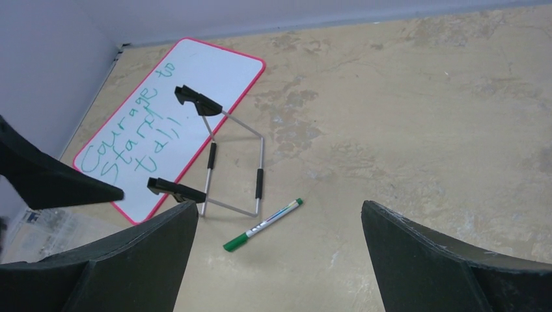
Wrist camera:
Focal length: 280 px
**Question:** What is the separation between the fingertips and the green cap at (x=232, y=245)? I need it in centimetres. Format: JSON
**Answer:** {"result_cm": 31.4}

